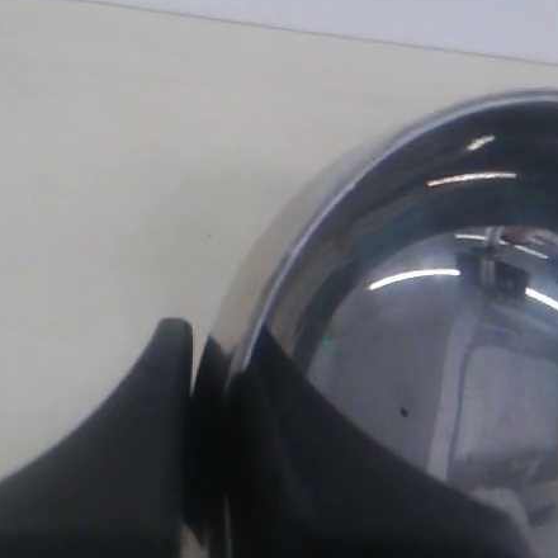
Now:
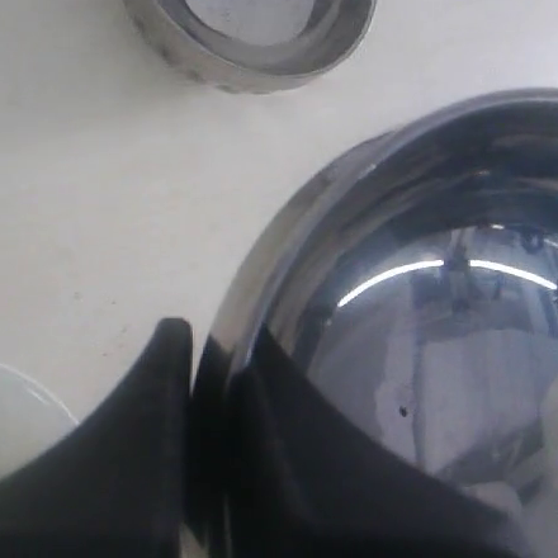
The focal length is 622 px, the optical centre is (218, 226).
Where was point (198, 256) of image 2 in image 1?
hidden
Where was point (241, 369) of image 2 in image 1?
on the gripper
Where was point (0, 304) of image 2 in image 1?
hidden
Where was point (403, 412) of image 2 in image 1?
moved
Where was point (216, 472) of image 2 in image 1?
on the gripper
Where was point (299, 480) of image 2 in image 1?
on the gripper
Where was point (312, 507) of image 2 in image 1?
on the gripper
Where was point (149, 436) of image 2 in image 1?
on the gripper
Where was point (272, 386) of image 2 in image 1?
on the gripper
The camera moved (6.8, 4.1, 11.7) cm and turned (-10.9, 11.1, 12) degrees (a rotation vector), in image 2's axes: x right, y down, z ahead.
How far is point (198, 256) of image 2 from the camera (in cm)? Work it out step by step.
Match in image 1: hidden, so can't triangulate
Depth ≈ 32.6 cm
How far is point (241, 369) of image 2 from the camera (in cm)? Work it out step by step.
Match in image 1: it moves with the camera, so can't triangulate
Depth ≈ 9.6 cm
